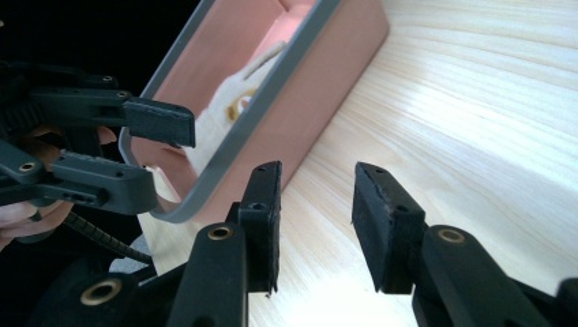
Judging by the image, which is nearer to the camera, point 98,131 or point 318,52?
point 98,131

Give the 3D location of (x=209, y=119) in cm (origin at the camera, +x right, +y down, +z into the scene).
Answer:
(-8.3, -4.6, 31.1)

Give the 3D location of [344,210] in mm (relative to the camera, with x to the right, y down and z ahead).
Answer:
(44, 37, 233)

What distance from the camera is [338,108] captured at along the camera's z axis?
272mm

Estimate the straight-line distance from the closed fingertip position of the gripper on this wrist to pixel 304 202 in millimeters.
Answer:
149

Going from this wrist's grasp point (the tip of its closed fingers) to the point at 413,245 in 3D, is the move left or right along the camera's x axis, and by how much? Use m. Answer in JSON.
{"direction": "right", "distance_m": 0.023}

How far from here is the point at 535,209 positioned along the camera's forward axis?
6.41 inches

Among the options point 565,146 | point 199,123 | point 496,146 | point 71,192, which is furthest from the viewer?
point 199,123

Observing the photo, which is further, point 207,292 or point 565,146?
point 565,146

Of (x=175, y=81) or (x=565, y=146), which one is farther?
(x=175, y=81)

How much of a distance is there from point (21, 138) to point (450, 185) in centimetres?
26.0

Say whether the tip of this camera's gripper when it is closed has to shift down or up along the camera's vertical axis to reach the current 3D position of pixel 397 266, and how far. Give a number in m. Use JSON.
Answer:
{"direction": "down", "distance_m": 0.020}

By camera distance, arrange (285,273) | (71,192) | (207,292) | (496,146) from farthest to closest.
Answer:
(285,273) > (496,146) > (71,192) > (207,292)

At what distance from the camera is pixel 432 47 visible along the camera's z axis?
0.782 ft

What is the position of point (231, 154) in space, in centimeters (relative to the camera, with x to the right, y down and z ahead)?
(-4.1, -0.6, 21.0)

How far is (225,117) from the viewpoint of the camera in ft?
0.94

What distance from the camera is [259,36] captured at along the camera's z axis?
0.38 m

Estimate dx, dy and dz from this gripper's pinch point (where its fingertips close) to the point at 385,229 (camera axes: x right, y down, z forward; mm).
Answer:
(16, 10, -37)

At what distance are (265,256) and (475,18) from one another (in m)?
0.25

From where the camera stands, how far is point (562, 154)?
165mm

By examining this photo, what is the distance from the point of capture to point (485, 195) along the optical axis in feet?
0.59

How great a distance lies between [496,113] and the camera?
19.2 cm

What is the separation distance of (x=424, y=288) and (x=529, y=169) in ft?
0.50

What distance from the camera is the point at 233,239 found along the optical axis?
2.60 inches

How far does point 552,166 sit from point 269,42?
0.32 metres

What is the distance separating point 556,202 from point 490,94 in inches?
3.11
